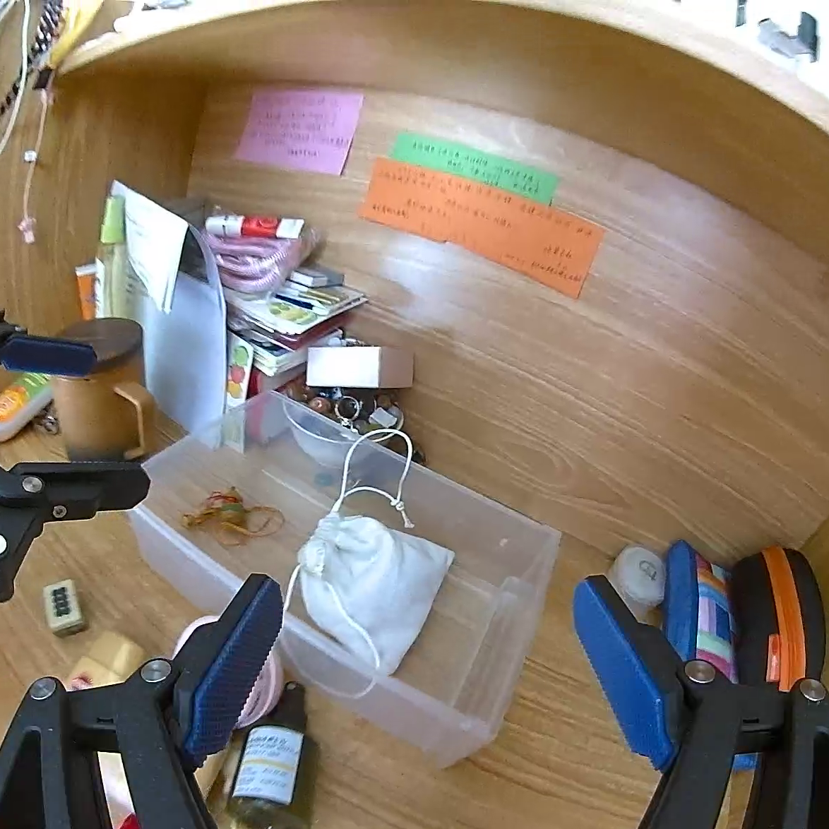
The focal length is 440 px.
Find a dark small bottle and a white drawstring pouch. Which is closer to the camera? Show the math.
Dark small bottle: pixel (273, 770), depth ≈ 15.8 cm
White drawstring pouch: pixel (373, 578), depth ≈ 26.9 cm
Compare the depths: 15.8 < 26.9
Closer: dark small bottle
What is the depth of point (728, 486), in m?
0.327
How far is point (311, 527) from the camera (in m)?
0.341
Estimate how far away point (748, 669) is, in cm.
23.2
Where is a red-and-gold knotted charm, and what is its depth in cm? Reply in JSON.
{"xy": [231, 515], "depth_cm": 30.5}
